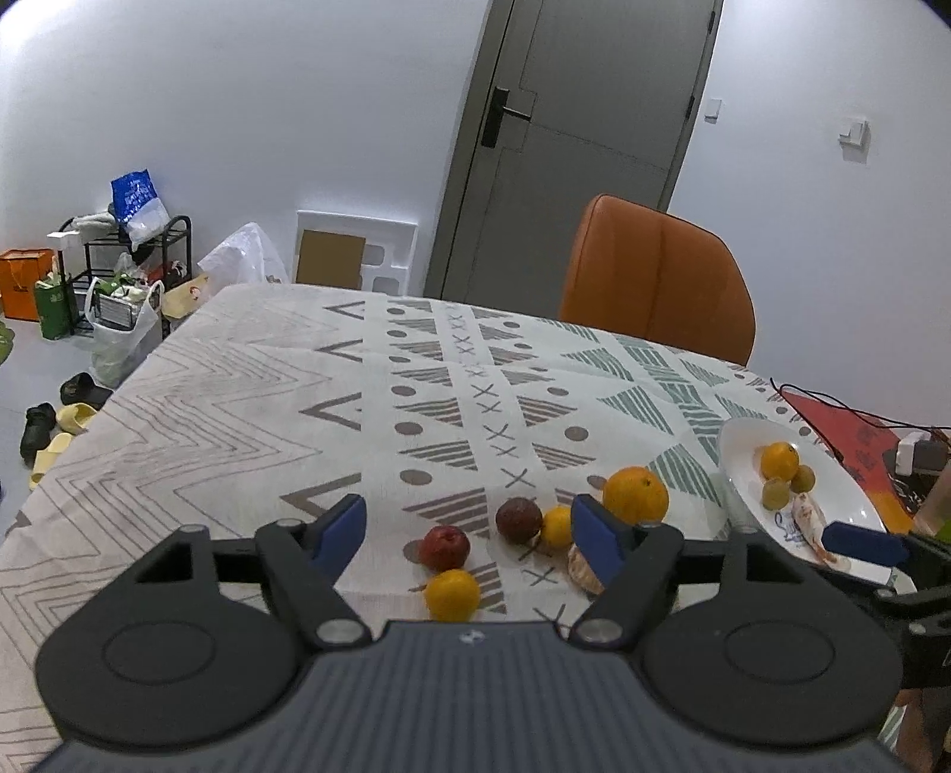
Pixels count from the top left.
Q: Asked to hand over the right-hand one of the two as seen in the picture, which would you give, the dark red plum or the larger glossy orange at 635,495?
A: the larger glossy orange
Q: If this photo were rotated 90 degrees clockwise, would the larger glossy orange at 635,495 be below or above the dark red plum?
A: below
